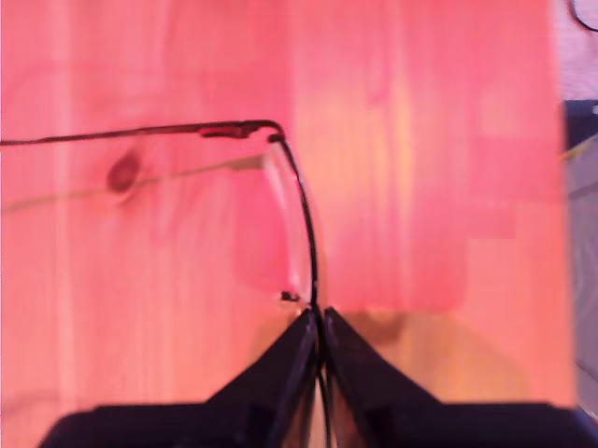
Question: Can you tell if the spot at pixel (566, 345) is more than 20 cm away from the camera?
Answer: No

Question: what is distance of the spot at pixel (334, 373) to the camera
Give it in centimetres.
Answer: 10.1 cm

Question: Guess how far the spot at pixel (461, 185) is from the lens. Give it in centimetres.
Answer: 13.9 cm

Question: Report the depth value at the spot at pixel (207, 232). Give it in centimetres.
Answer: 15.2 cm

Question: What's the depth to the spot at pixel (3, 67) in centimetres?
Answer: 16.8 cm

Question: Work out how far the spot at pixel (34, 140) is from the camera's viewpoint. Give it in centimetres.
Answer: 16.5 cm

